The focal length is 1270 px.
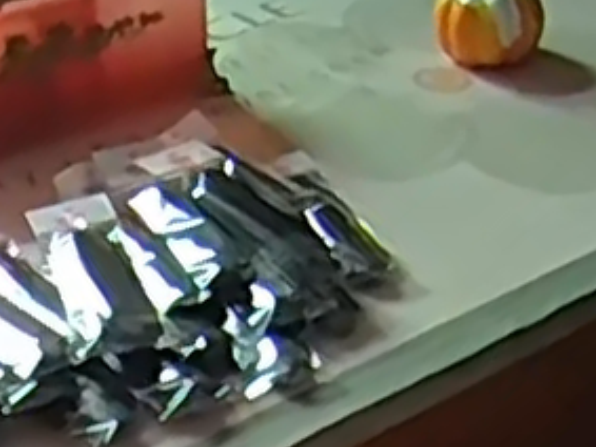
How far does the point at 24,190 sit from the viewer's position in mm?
825

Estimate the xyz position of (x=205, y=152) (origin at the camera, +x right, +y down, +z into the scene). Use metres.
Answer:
(-0.057, -0.044, 0.784)

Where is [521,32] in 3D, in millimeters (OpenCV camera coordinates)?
(164, -140, 943)

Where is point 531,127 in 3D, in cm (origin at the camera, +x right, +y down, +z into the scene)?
(15.5, -6.4, 85.6)

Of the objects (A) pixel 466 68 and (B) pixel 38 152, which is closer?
(B) pixel 38 152

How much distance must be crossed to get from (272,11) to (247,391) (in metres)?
0.513

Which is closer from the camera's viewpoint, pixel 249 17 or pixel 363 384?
pixel 363 384

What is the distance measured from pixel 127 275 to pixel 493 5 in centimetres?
39.0

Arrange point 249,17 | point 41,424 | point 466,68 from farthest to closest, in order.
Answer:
point 249,17, point 466,68, point 41,424

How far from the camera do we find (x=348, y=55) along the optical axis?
0.993 metres

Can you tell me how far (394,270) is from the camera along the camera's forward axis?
2.369ft

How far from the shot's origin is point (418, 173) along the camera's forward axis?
823 mm

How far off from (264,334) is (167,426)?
0.255 feet

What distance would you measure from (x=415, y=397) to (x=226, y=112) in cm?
33.2

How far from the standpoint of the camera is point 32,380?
597 millimetres

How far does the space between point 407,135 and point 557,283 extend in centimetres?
18.5

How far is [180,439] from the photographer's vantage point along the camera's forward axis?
0.601m

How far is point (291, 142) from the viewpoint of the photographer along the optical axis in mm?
855

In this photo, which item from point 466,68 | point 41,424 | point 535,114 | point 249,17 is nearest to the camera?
point 41,424

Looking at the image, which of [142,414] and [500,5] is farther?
[500,5]

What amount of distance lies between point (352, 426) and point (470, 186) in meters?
0.250

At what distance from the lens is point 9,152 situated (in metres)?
0.849

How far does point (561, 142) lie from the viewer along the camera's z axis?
2.758 ft
